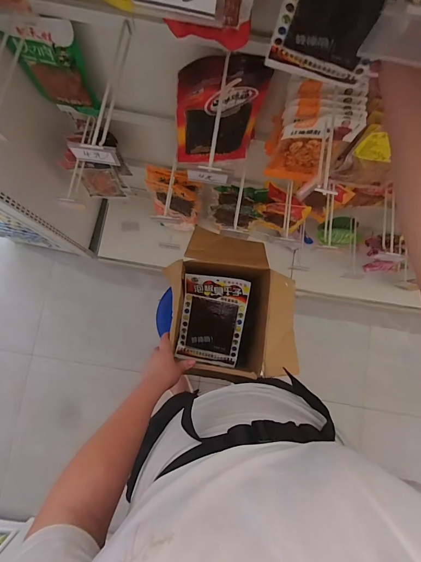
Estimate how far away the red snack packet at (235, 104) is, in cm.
73.4
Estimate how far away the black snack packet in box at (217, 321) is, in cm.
82.4
